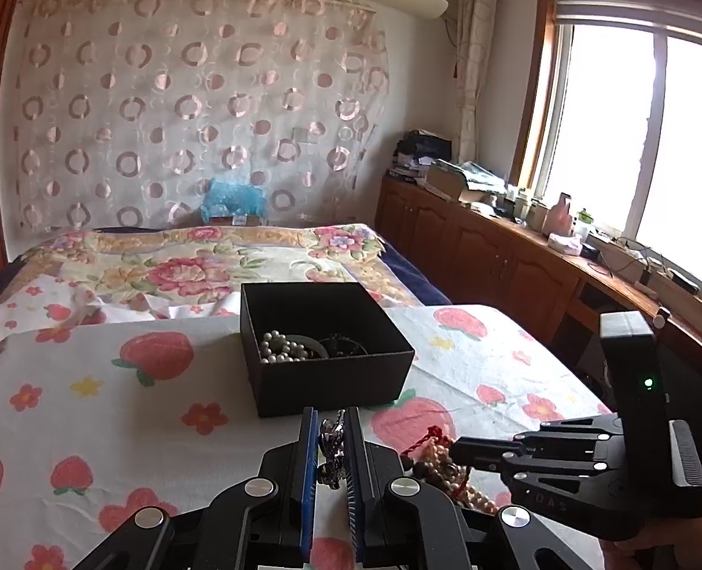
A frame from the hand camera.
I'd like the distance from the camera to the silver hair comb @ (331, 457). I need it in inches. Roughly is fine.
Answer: 4 in
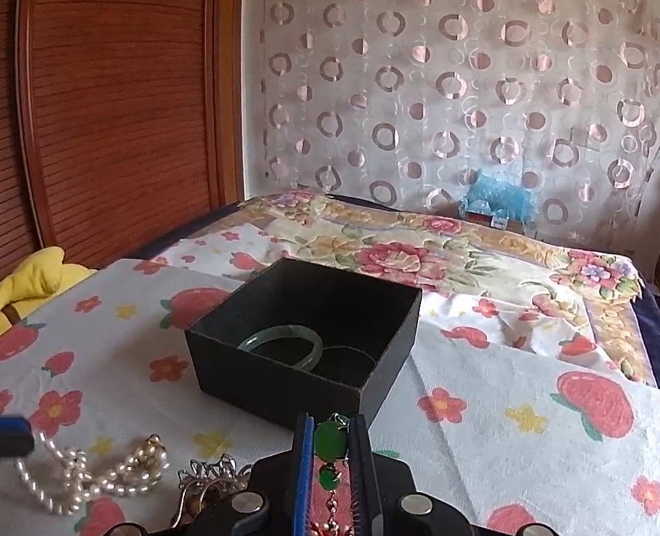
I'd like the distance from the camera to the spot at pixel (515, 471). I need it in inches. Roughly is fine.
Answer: 8 in
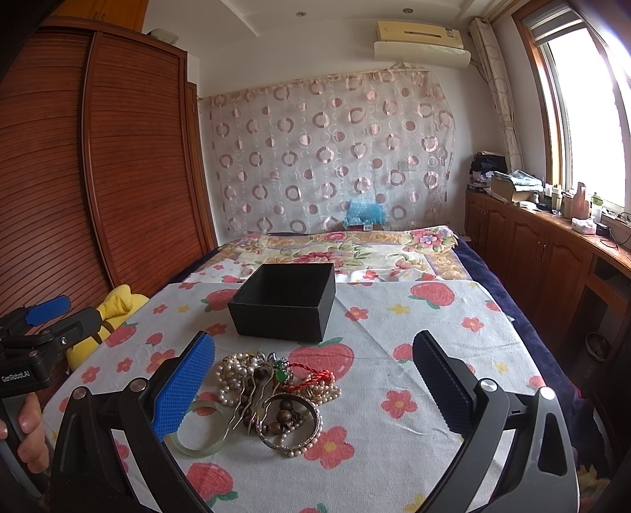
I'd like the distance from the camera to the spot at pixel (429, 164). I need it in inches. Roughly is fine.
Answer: 72 in
